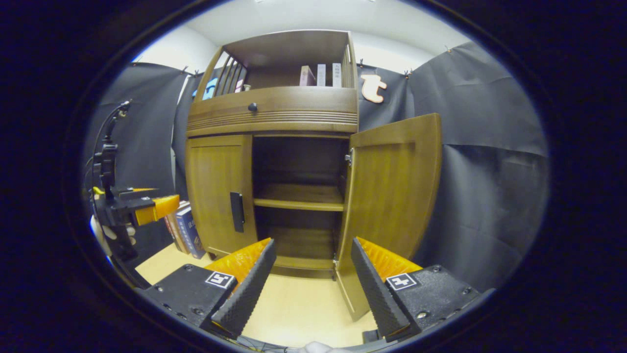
Judging from the image, how far is the tan shelf at x=299, y=198 from the point at x=214, y=113? In m, please. Round it.
about 0.43 m
Judging from the image, how far is the point at x=372, y=278 from the point at x=236, y=172? In m, please. Round it.
about 0.44 m
Judging from the image, how far is the point at x=229, y=159 from the point at x=422, y=88? In m, please. Round it.
about 1.24 m
Judging from the image, how far is the point at x=371, y=269 from the point at x=438, y=211? In m, please. Round it.
about 0.93 m
what depth is the tan shelf at x=299, y=198 at
In m, please. Round it.
about 0.50 m
